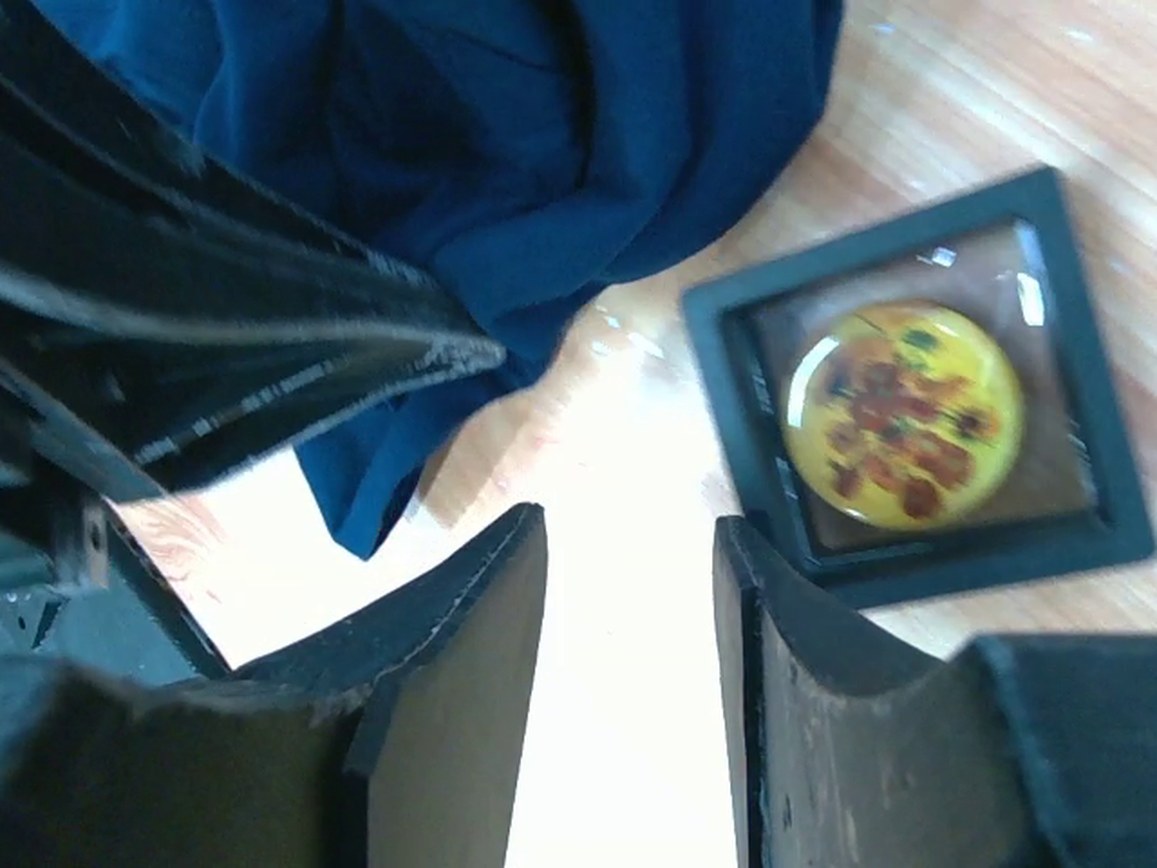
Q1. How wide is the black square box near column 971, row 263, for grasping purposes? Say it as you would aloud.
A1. seven centimetres

